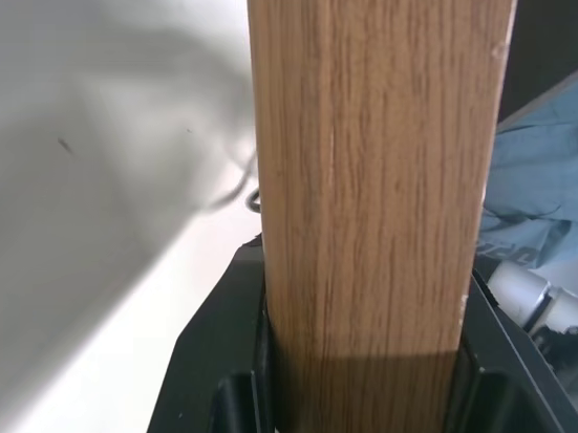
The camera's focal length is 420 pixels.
The range from the camera to the point at <535, 353> is 6.1 cm.
The point at <275, 410> appears at a camera distance of 7.0 cm.
The distance between the lens and the point at <299, 347> is 6.1 cm.
From the lens, the point at <383, 429> is about 6.3 cm away.
